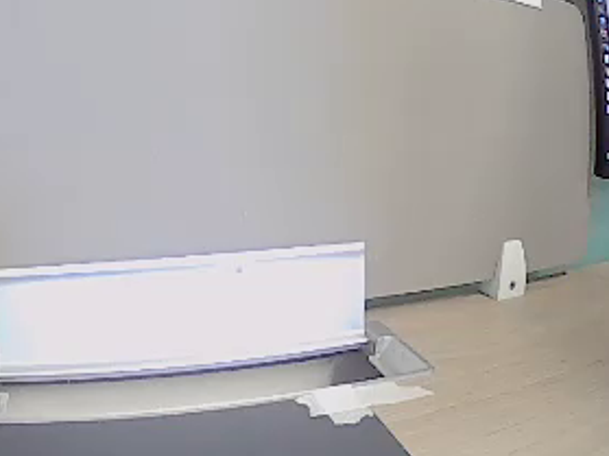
camera distance the spot at pixel column 557, row 319 minus the spot at pixel column 79, row 387 (inches)	3.1
distance from camera to the spot at pixel column 313, row 214 (inches)	20.7
the spot at pixel column 79, row 324–the spot at pixel column 557, row 319 distance (inches)	17.6
